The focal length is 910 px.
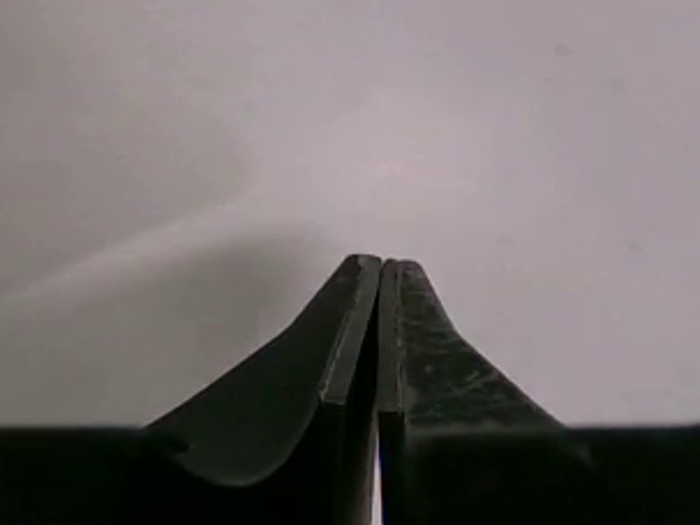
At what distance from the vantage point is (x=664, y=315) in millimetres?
230

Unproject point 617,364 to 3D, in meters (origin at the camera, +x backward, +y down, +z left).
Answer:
(-0.229, 0.026, -0.068)

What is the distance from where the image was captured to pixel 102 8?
0.14m

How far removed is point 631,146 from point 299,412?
0.14 meters

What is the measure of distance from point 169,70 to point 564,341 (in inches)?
4.61

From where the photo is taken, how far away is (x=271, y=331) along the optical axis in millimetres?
176

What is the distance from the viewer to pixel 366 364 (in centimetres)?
10.5

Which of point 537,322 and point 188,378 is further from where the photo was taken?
point 537,322

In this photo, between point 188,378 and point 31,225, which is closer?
point 31,225

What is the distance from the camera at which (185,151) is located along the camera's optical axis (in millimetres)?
153

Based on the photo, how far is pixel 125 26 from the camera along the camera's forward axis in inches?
5.53

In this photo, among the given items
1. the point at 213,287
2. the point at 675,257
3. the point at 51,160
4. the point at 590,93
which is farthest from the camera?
the point at 675,257

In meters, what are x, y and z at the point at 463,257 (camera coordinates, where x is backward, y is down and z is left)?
(-0.191, -0.001, -0.024)

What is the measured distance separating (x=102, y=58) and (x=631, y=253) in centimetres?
13.3

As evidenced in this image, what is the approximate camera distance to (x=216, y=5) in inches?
5.73

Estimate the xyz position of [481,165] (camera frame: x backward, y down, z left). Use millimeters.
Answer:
(-183, -20, -27)

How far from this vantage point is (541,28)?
176 mm

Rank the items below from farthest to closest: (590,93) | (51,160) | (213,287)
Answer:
1. (590,93)
2. (213,287)
3. (51,160)

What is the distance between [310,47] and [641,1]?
0.253 ft

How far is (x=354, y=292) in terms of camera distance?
0.12 meters

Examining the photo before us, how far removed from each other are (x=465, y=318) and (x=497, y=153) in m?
0.04

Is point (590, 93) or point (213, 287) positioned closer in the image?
point (213, 287)

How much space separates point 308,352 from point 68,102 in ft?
0.22
